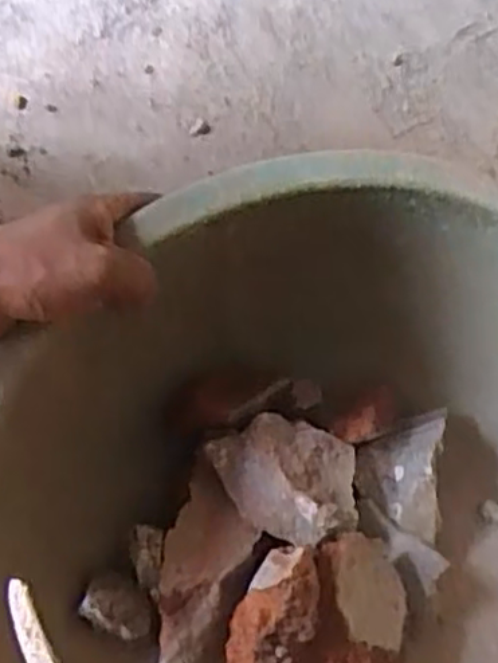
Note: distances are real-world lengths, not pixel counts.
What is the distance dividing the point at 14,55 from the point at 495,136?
42.2cm

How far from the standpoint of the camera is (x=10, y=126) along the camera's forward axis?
787 millimetres

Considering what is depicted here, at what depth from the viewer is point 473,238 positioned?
0.545 m

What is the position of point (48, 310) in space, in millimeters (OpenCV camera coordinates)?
(-100, -9, 463)

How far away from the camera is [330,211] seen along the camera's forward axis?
1.755 feet

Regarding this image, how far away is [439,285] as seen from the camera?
570 mm

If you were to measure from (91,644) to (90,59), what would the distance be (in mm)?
520

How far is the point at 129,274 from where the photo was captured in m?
0.472

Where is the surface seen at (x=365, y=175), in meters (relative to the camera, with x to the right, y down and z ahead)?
(0.067, -0.086, 0.518)

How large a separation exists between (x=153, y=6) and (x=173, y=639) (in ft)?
1.877

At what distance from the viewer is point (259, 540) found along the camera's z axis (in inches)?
21.02

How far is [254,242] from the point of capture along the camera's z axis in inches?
21.60

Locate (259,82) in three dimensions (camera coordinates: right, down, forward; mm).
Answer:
(11, -208, 800)

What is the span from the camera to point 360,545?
0.512 metres

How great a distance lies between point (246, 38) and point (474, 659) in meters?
0.564

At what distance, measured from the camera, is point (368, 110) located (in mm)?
775
